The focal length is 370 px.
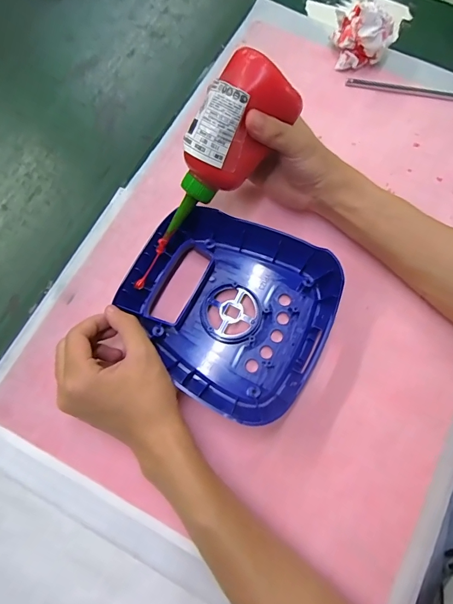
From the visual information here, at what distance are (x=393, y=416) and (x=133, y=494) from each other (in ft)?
0.776

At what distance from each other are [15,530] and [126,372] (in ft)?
0.569

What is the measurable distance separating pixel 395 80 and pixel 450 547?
0.514 meters

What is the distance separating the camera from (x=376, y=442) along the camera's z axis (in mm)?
330

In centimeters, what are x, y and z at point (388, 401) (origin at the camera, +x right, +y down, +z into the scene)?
(14.7, 9.0, 33.7)

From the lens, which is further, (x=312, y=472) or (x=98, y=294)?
(x=98, y=294)

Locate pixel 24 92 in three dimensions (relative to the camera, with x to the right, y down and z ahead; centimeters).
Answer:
(-24.4, -25.3, 45.0)

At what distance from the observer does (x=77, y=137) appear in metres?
0.433

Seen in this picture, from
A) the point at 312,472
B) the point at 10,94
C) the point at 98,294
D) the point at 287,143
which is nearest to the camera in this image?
the point at 287,143

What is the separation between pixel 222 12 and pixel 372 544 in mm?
616

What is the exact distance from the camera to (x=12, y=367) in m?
0.335

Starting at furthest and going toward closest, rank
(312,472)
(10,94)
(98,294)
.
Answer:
1. (10,94)
2. (98,294)
3. (312,472)

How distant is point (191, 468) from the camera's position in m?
0.272

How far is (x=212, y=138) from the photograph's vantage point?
282 millimetres

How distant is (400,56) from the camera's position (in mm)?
458

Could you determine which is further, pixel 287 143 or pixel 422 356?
pixel 422 356

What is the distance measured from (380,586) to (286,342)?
0.678ft

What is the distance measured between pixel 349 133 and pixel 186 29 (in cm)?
25.5

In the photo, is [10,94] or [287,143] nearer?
[287,143]

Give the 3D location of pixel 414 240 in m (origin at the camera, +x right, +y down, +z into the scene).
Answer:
(0.169, -0.055, 0.335)

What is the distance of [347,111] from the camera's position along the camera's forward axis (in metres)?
0.430

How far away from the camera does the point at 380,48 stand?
418 mm

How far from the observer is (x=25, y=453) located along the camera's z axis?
0.324 metres
